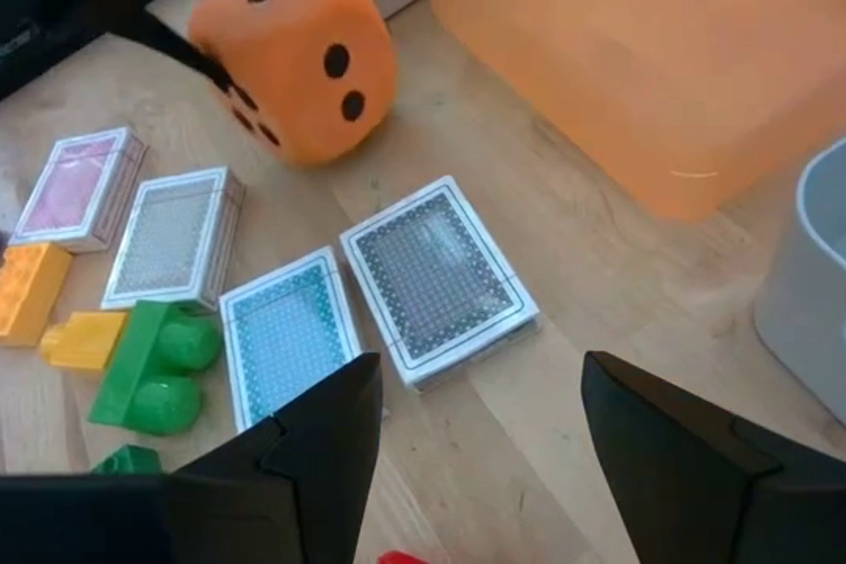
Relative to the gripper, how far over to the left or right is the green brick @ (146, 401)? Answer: left 146 millimeters
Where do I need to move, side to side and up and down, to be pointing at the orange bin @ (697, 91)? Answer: right 130 millimeters, up 58 millimeters
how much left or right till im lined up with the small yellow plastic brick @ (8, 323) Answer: left 261 millimeters
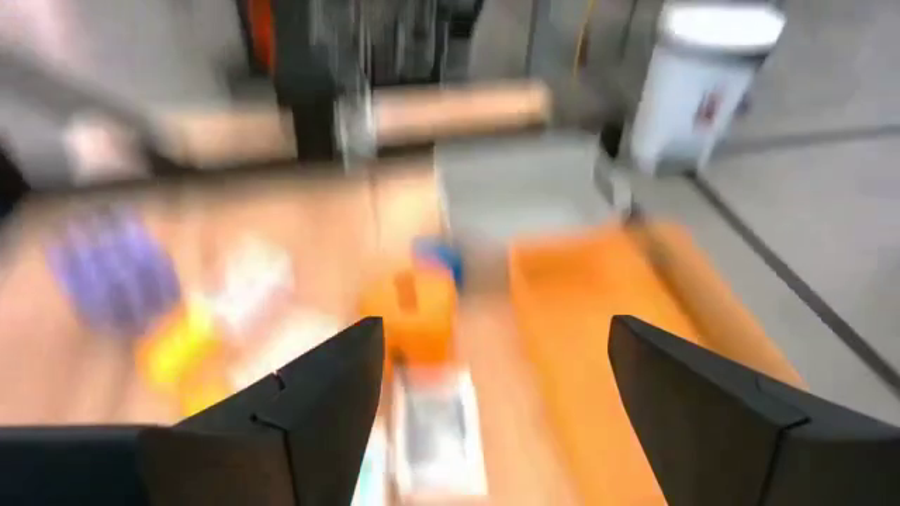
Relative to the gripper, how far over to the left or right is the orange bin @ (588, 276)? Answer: right 141 millimeters
